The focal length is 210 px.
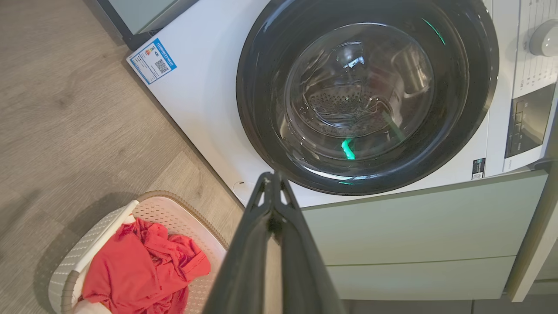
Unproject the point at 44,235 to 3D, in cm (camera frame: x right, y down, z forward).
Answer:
(-38.6, 13.8, 32.9)

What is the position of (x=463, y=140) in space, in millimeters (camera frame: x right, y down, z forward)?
(382, -24, 429)

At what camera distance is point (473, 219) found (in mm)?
637

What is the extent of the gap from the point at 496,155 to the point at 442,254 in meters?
0.480

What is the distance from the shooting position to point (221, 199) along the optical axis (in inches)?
28.16

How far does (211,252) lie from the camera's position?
488 mm

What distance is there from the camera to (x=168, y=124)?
0.599m

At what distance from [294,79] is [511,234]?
0.881 m

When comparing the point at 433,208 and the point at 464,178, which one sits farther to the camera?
the point at 433,208

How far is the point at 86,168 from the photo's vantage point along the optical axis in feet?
1.335

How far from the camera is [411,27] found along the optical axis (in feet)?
1.161

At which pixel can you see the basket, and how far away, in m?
[174,211], 0.425 m

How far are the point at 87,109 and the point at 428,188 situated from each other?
84.7 cm

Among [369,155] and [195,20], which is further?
[369,155]

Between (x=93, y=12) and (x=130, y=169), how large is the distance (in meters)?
0.389

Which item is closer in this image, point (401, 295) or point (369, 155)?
point (369, 155)

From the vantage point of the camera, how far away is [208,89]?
1.635ft

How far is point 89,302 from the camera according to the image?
0.318m
